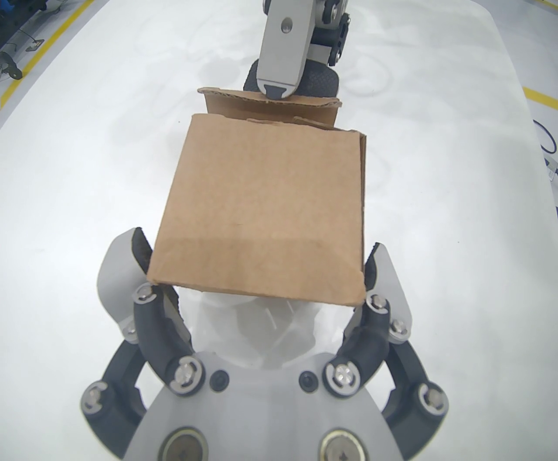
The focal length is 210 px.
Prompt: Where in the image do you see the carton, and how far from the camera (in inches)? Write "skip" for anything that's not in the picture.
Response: column 266, row 209, 3.3 in

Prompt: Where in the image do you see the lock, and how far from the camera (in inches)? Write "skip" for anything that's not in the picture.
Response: skip

